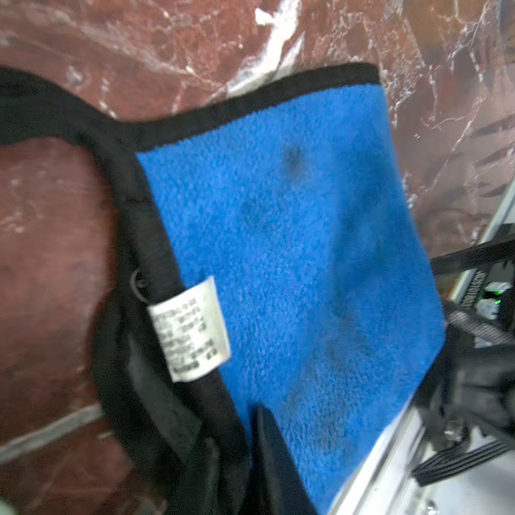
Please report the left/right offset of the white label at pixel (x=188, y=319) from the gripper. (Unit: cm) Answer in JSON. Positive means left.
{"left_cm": 1.3}
